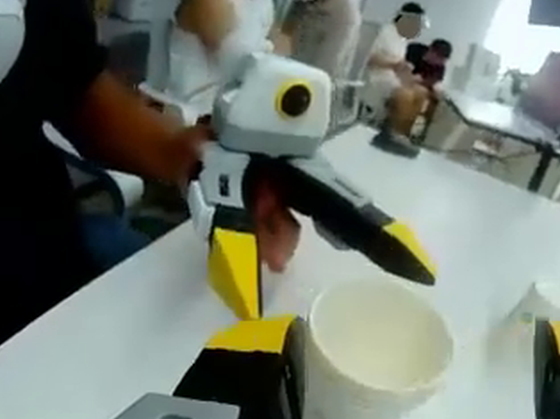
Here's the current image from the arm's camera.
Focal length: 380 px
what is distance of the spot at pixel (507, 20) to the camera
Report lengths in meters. About 3.534 meters from the camera.
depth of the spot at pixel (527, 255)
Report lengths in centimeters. I'd estimate 45.7 centimeters.
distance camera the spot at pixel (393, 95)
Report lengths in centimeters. Around 259.4 centimeters.
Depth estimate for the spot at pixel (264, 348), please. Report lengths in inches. Around 3.8 inches.
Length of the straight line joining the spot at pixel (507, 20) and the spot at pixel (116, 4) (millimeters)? Looks like 4304 millimeters.
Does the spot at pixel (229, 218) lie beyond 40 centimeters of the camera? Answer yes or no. no
